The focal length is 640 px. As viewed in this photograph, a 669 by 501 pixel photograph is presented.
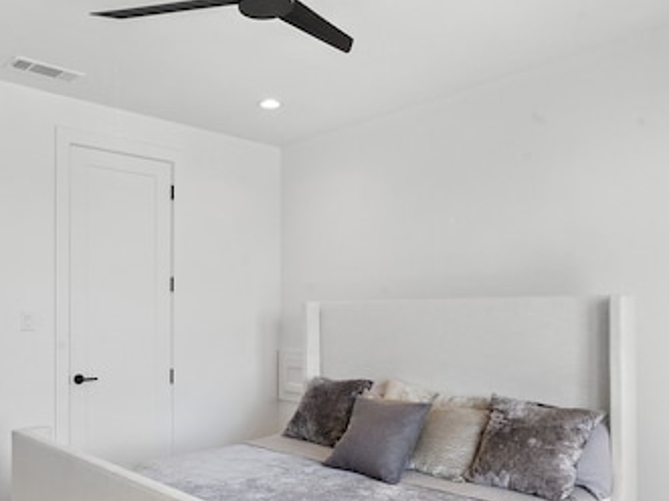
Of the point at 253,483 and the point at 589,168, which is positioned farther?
the point at 589,168

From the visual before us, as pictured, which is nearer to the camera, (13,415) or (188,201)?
(13,415)

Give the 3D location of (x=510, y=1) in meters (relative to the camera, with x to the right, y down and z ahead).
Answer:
(0.72, -1.04, 2.83)

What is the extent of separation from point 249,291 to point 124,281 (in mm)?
1042

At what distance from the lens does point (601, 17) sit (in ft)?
9.92

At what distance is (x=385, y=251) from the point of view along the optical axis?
425 centimetres

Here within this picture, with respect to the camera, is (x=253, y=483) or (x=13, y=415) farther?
(x=13, y=415)

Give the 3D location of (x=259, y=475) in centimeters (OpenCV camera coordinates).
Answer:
(-34, 102, 278)

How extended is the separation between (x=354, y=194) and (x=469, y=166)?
0.90m

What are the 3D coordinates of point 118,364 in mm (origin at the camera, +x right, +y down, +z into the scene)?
(-1405, 741, 3950)

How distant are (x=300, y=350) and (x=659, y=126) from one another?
2702 mm

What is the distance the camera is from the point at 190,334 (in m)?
4.37

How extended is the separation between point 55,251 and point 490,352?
2.54 metres

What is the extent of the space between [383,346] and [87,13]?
2372 millimetres

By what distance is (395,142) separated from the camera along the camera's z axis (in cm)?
426

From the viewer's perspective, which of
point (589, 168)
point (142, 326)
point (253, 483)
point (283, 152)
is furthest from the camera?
point (283, 152)

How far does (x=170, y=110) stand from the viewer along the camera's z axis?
161 inches

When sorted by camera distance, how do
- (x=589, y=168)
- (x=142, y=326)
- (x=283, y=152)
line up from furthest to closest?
(x=283, y=152), (x=142, y=326), (x=589, y=168)

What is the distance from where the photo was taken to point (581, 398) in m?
3.04

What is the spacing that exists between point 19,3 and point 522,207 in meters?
2.66

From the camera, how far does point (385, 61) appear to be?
135 inches

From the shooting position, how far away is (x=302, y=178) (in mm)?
4865

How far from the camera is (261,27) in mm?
2957
